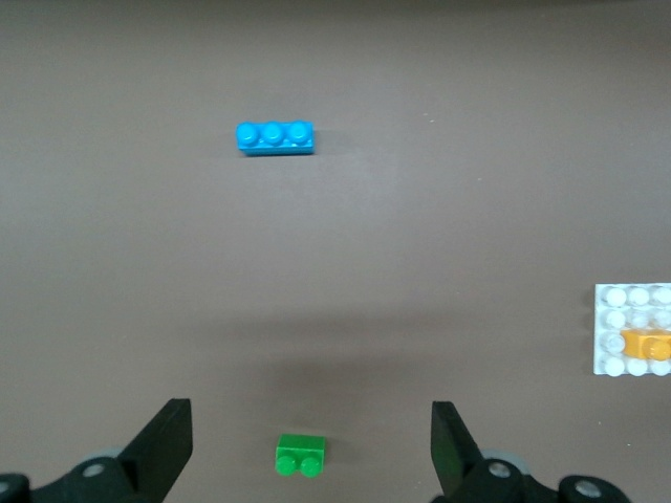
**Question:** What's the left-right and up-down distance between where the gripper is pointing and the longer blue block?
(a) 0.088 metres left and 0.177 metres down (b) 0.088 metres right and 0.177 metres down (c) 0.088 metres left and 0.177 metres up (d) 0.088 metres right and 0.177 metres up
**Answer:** c

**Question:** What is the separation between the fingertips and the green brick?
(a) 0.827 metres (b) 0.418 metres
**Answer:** b

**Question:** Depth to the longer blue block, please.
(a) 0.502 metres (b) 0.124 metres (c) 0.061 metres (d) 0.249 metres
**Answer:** a

